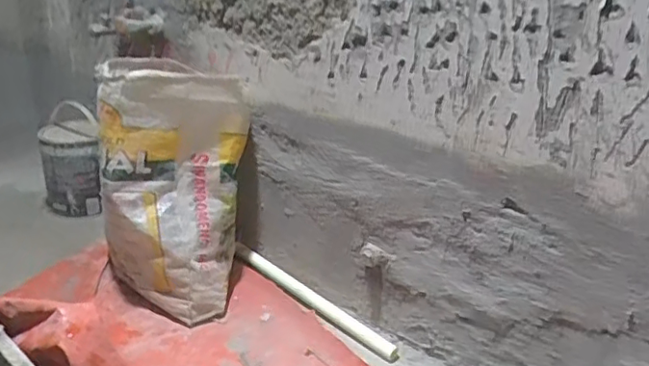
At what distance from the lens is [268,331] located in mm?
1039

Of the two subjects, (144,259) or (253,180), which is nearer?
(144,259)

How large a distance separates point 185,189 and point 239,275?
22.3cm

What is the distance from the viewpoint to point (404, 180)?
955mm

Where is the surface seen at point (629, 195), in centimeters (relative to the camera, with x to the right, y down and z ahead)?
(37.6, 1.5, 72.7)

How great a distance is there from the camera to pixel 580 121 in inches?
29.75

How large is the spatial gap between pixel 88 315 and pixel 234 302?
29.2cm

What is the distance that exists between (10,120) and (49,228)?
524 mm

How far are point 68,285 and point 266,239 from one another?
0.402 metres

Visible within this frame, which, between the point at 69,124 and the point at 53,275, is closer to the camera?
the point at 53,275

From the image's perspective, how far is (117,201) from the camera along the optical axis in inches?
39.78

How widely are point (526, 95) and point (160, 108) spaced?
595 mm

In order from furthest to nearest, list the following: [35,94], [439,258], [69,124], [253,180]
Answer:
1. [35,94]
2. [69,124]
3. [253,180]
4. [439,258]

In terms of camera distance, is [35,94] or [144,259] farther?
[35,94]

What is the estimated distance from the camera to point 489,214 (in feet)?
2.826

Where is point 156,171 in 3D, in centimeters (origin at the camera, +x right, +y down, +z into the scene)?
(-29.5, -1.9, 103.3)

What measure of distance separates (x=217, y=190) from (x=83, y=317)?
0.319m

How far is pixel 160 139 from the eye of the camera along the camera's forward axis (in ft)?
3.313

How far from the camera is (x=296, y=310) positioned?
1093 mm

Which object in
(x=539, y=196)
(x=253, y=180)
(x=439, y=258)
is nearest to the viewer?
(x=539, y=196)

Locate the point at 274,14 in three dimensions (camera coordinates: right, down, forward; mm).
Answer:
(-89, -300, 1053)

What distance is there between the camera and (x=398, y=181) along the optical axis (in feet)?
3.168

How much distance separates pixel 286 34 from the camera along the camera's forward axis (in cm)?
104.9
